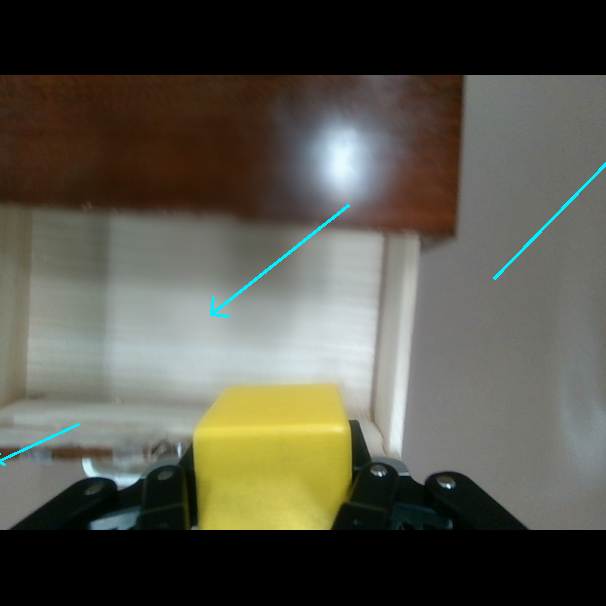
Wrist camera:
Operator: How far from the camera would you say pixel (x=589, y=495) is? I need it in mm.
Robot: 440
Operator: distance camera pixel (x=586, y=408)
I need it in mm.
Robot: 435
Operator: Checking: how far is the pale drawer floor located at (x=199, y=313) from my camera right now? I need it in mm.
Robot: 311
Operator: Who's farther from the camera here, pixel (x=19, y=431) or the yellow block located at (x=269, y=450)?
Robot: pixel (x=19, y=431)
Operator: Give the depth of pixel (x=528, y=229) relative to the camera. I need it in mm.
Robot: 422
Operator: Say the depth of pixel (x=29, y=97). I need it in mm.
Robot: 222
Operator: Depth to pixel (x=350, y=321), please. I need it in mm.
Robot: 315
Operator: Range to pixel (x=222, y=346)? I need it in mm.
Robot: 312
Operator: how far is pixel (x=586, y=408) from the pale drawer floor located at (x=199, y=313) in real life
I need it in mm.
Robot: 460
